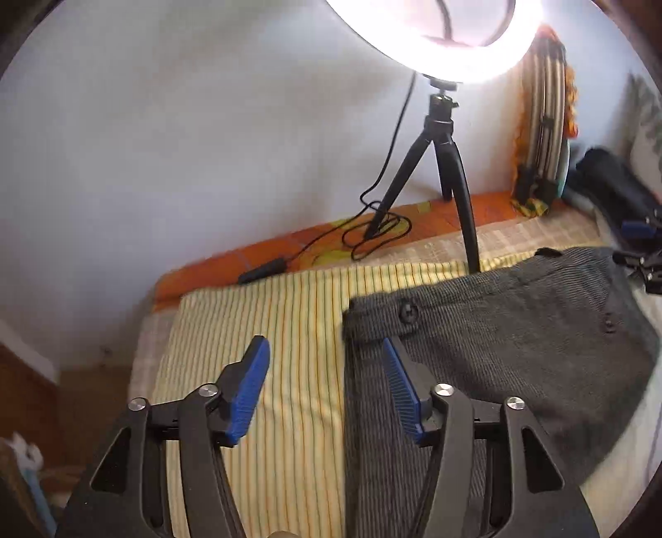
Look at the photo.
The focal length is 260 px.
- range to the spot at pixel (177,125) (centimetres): 22.7
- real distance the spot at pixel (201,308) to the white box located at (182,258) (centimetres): white box not found
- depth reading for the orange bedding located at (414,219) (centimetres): 34.3
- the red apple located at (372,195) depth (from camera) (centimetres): not in frame
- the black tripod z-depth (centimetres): 22.3
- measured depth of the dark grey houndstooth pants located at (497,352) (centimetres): 17.3
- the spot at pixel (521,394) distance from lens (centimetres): 14.0
